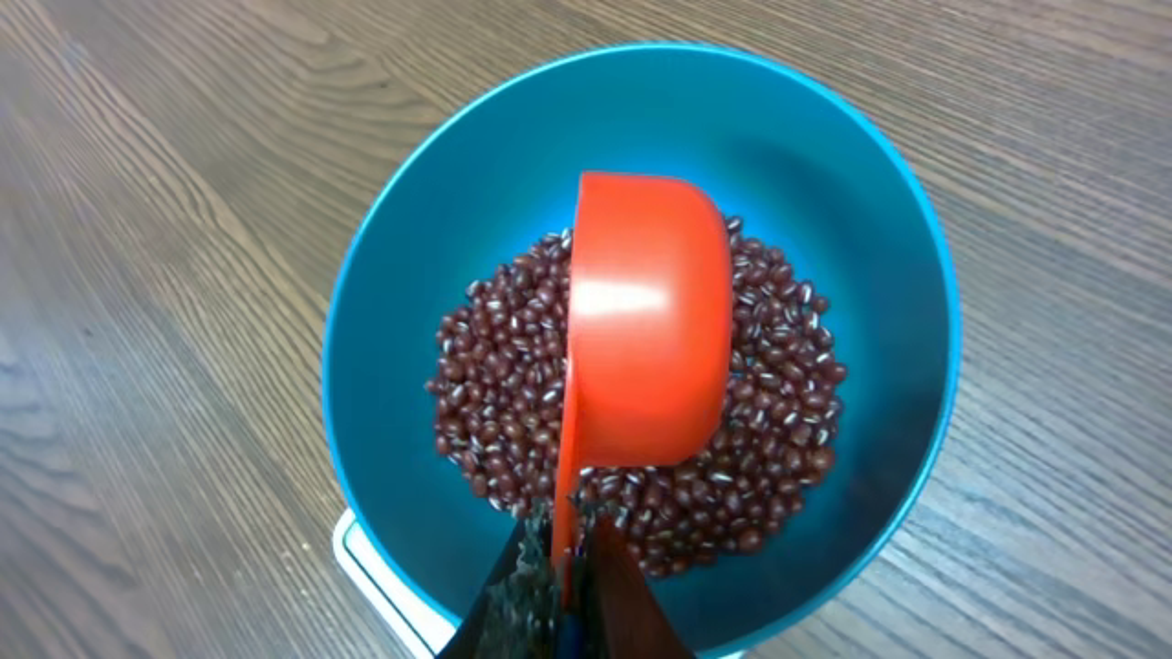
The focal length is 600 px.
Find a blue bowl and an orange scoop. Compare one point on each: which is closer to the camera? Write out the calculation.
Blue bowl: pixel (698, 112), depth: about 18.6 cm
Orange scoop: pixel (649, 348), depth: about 10.2 cm
Comparison: 10.2 < 18.6
Closer: orange scoop
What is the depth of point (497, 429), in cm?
19.6
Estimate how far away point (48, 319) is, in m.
0.37
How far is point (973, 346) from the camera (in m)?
0.22
